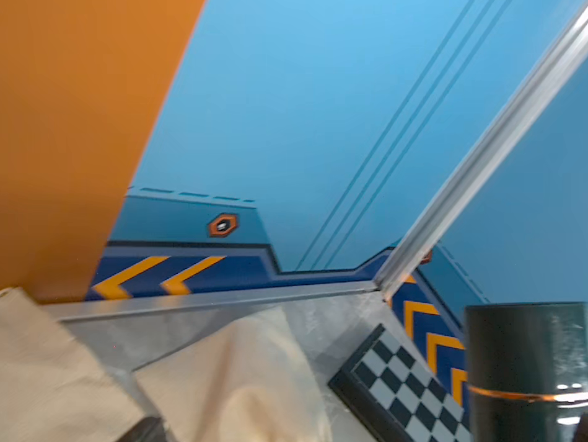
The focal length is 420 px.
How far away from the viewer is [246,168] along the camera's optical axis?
55.6 cm

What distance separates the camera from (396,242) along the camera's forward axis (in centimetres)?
88.8

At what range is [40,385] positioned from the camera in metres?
0.47

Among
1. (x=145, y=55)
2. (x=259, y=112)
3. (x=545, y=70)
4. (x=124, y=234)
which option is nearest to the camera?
(x=145, y=55)

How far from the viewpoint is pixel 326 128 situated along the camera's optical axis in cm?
56.9

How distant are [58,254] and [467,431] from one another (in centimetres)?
61.4

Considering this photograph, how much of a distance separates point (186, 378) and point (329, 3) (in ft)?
1.41

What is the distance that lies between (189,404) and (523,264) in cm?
59.2

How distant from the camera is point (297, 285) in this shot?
2.555 ft

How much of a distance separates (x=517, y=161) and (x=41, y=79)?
28.43 inches

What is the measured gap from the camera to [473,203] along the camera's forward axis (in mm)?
806

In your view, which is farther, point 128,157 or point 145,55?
point 128,157

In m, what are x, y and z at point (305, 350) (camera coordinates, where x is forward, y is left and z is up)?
(0.666, -0.023, -0.187)

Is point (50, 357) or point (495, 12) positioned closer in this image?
point (50, 357)

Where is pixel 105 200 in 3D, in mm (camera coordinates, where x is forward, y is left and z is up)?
(499, 197, 22)

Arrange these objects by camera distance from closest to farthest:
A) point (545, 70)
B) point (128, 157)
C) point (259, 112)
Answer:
point (128, 157), point (259, 112), point (545, 70)

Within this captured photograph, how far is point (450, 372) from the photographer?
0.83 meters

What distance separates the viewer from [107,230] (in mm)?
530

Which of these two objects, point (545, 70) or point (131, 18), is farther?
point (545, 70)

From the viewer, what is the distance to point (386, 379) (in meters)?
0.65

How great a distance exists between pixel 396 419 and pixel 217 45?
51.1 cm

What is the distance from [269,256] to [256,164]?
0.632 ft

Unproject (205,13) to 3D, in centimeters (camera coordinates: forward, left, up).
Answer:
(40.3, 7.8, 18.1)
